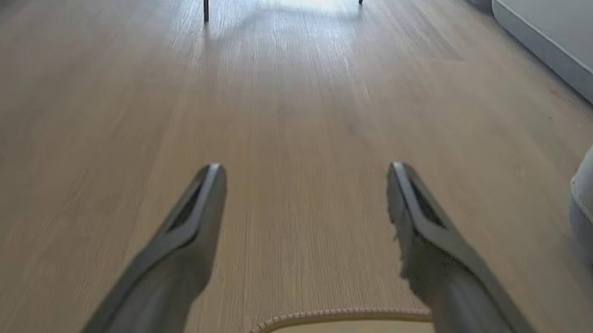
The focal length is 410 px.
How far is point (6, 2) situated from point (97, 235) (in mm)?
1095

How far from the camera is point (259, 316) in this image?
1.990ft

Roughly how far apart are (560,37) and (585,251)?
31.81 inches

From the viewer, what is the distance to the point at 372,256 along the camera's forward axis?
0.70 metres

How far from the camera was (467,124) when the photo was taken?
40.75 inches

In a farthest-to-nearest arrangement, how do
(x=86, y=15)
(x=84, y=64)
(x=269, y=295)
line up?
(x=86, y=15), (x=84, y=64), (x=269, y=295)

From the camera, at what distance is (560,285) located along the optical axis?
68.6cm

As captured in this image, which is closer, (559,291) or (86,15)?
(559,291)

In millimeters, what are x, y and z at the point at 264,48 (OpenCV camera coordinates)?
(-102, -369, 1246)

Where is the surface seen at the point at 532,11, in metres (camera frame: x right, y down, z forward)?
(0.817, -0.537, 1.311)

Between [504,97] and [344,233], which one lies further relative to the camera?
[504,97]

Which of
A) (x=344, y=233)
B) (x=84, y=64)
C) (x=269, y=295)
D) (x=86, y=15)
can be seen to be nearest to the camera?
(x=269, y=295)

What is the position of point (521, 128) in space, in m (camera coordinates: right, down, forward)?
(0.594, -0.101, 1.040)

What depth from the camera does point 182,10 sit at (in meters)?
1.40

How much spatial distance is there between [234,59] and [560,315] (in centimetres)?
97.3

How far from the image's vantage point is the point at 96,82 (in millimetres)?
1021

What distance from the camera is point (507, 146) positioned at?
977mm

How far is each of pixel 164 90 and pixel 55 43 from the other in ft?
1.33

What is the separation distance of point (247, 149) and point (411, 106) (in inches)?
18.48

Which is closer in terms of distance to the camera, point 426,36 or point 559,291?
point 559,291

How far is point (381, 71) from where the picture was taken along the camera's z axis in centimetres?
121.1

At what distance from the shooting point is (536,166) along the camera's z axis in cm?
92.5

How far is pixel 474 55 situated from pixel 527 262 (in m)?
0.88
